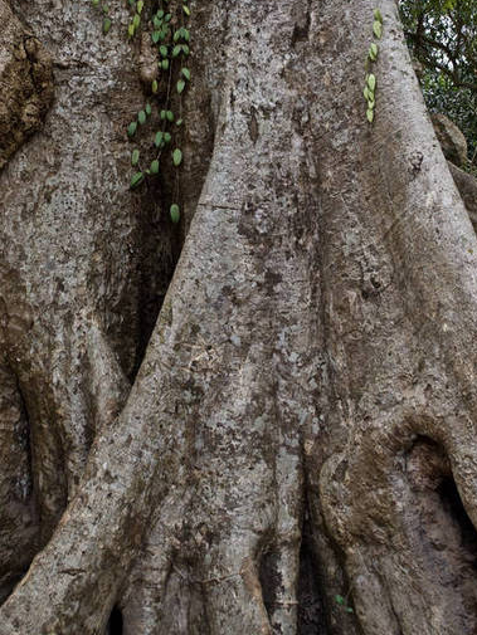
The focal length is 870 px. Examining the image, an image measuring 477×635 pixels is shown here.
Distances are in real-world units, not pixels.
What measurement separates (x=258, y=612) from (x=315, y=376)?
70 cm

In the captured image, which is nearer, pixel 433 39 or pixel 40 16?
pixel 40 16

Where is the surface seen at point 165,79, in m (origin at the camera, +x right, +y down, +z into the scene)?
(-0.27, -0.87, 3.13)

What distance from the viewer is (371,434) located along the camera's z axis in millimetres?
2609

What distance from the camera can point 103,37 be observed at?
305 cm

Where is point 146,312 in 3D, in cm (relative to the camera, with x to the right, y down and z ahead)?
(-33, -2, 312)

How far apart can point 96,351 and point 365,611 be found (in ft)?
3.72

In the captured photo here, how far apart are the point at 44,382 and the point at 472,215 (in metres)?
1.81

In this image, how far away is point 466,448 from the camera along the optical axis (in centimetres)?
244

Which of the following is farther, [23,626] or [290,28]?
[290,28]

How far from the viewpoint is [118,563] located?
2.56 metres

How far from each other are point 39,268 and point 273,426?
0.92 meters

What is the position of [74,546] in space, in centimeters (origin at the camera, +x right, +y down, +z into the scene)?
(-45, 62, 248)

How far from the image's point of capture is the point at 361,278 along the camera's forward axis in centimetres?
274

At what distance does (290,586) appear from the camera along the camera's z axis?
8.80ft

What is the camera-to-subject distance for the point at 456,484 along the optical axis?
2487 mm

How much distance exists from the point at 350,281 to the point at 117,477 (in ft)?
3.02

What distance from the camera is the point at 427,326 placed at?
8.44ft

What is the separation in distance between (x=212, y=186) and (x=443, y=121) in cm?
189

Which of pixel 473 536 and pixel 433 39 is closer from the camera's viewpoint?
pixel 473 536

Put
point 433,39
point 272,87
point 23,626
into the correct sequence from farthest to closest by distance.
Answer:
point 433,39 → point 272,87 → point 23,626

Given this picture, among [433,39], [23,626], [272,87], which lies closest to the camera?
[23,626]

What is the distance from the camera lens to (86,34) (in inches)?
119
